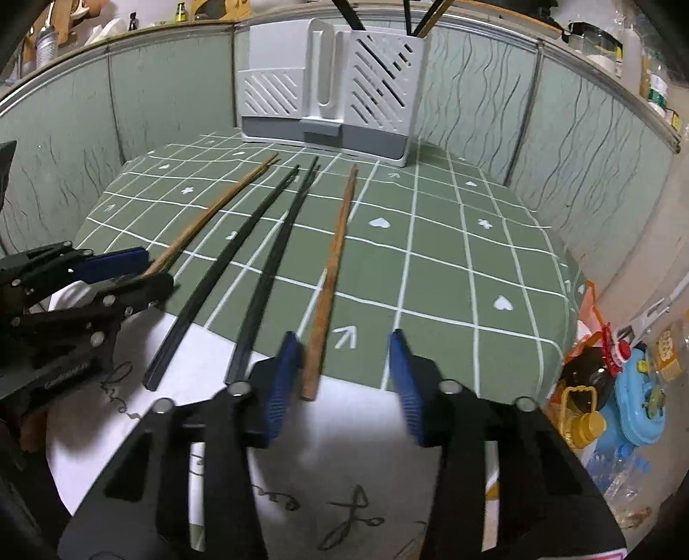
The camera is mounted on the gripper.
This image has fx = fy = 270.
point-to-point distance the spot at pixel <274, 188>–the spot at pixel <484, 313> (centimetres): 19.9
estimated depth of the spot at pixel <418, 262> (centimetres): 17.6
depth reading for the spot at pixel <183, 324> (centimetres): 12.6
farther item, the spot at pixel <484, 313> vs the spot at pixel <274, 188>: spot at pixel <274, 188>
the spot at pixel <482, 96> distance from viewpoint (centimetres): 42.3
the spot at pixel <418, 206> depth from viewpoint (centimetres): 22.9
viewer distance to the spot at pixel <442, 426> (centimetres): 6.5
